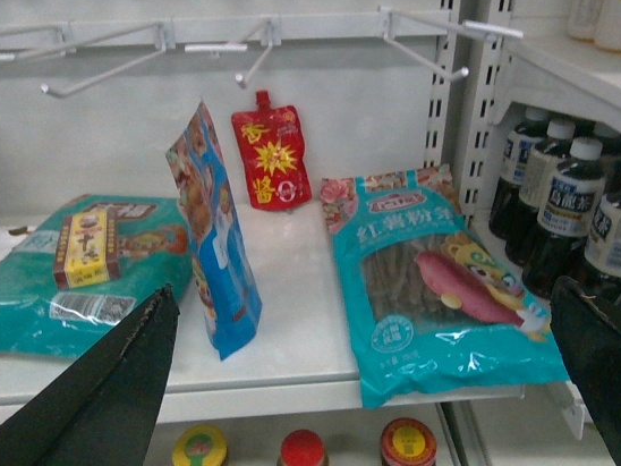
Question: How much does the red pouch measure along its longest side?
[A] 0.76 metres [B] 0.47 metres [C] 0.29 metres [D] 0.18 metres
Answer: D

Question: Taking depth into account, what's the distance between the green packet at column 16, row 312 and the red pouch at column 270, row 140?
[A] 0.23 metres [B] 0.37 metres [C] 0.09 metres [D] 0.14 metres
Answer: B

Question: How wide does the red pouch measure?
[A] 0.09 metres [B] 0.24 metres [C] 0.15 metres
Answer: A

